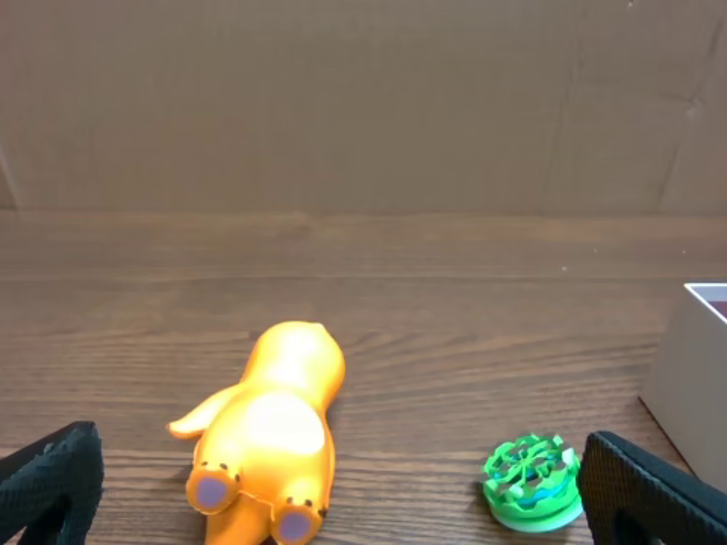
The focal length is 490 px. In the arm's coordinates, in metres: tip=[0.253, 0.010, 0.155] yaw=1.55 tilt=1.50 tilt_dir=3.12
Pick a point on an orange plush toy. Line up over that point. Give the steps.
Orange plush toy: pixel (259, 483)
Where the gripper would land: below the image
Gap right in the image ~ -0.034 m
Gap up in the image ~ 0.070 m
Image right, in the arm's axes = (cos(yaw), sin(yaw)) = (cos(1.55), sin(1.55)) = (0.021, 1.000)
Image up, in the arm's axes = (-sin(yaw), cos(yaw)) = (-1.000, 0.021)
Move = gap right * image right + gap up * image up = -0.034 * (0.021, 1.000) + 0.070 * (-1.000, 0.021) = (-0.071, -0.033) m
Goal = tip + move = (0.253, 0.010) + (-0.071, -0.033) = (0.182, -0.023) m
Length of the move = sqrt((-0.071)**2 + (-0.033)**2) = 0.078 m
Lined up before moving (within 0.02 m)? 0.078 >= 0.02, so no
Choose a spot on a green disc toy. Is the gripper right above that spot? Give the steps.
Green disc toy: pixel (532, 467)
Where the gripper would land: below the image
Gap right in the image ~ 0.097 m
Gap up in the image ~ 0.100 m
Image right, in the arm's axes = (cos(yaw), sin(yaw)) = (cos(1.55), sin(1.55)) = (0.021, 1.000)
Image up, in the arm's axes = (-sin(yaw), cos(yaw)) = (-1.000, 0.021)
Move = gap right * image right + gap up * image up = 0.097 * (0.021, 1.000) + 0.100 * (-1.000, 0.021) = (-0.098, 0.099) m
Goal = tip + move = (0.253, 0.010) + (-0.098, 0.099) = (0.155, 0.109) m
Length of the move = sqrt((-0.098)**2 + 0.099**2) = 0.139 m
Lined up (within 0.02 m)? 0.139 >= 0.02, so no
